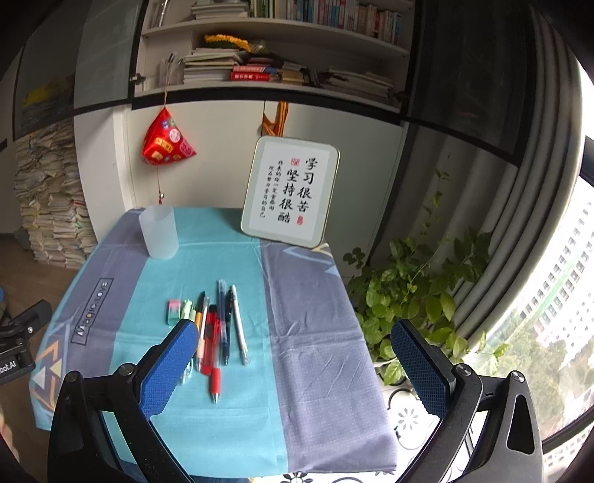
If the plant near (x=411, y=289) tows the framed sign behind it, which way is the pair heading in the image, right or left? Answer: Right.
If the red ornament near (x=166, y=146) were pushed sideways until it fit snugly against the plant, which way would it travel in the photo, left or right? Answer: Right.
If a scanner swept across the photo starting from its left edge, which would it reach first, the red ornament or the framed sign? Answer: The red ornament.
